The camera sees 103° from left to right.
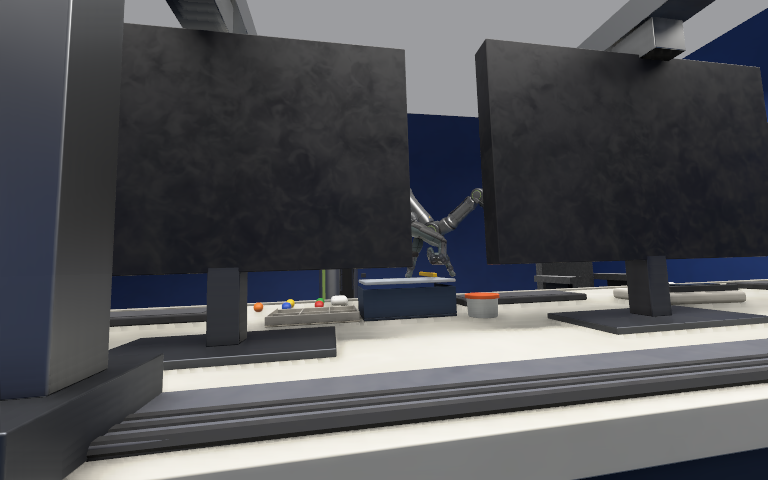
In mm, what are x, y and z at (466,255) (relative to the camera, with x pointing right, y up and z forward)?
(1386, -260, 5139)

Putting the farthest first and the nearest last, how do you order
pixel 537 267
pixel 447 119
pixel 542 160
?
1. pixel 447 119
2. pixel 537 267
3. pixel 542 160

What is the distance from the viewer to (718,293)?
864 mm

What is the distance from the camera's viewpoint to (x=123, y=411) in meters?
0.257

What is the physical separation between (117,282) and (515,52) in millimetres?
5447

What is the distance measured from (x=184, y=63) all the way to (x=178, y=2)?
96mm

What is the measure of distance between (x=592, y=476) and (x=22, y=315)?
1.465 ft

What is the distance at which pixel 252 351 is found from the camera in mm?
453

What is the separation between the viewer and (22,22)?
22.8cm

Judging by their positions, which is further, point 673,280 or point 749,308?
point 673,280

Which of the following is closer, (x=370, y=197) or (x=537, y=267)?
(x=370, y=197)

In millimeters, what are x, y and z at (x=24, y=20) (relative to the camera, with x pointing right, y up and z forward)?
(-268, 164, 228)

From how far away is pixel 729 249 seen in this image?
0.680 meters

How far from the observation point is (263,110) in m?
0.534

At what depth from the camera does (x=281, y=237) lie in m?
0.520

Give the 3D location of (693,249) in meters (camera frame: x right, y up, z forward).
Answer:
(0.671, -0.021, 0.663)

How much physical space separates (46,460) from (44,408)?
30 millimetres

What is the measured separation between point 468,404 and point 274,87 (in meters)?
0.563

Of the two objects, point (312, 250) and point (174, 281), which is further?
point (174, 281)

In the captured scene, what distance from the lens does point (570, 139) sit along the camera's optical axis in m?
0.635

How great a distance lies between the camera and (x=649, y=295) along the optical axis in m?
0.636

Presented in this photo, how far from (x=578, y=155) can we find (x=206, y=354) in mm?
769

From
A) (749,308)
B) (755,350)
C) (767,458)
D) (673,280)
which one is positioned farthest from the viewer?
(673,280)
